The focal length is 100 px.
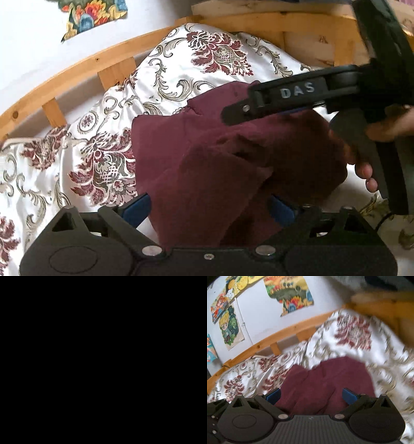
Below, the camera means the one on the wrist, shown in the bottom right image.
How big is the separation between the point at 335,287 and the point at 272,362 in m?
0.628

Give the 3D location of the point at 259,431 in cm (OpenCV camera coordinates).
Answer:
(-2.9, 3.7, 3.9)

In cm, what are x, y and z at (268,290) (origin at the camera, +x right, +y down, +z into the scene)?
(-29.4, -52.1, 45.4)

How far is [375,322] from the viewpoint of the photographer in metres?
0.289

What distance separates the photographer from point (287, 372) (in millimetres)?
384

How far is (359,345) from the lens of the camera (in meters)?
0.289

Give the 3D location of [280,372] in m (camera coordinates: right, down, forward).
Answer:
(-0.141, 0.028, 0.408)

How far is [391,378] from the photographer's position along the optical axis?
6.29 inches

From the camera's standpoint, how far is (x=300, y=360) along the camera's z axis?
388mm

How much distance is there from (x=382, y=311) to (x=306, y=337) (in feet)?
1.429

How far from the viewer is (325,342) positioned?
1.227ft

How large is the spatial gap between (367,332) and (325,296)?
1.292 ft

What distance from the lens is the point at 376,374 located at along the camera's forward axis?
0.200m

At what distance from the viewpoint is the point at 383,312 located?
233 millimetres

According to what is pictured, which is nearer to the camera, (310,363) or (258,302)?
(310,363)

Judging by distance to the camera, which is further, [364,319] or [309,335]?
[309,335]

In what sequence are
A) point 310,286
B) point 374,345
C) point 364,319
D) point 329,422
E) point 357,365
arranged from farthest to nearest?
point 310,286
point 364,319
point 374,345
point 357,365
point 329,422

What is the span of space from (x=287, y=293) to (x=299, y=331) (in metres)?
0.288

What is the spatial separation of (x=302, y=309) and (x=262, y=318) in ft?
0.950

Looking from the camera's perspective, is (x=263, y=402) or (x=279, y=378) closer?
(x=263, y=402)

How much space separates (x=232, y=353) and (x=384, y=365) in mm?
1019

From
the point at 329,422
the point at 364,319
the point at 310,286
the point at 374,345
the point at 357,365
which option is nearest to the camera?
the point at 329,422

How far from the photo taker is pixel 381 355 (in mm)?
231
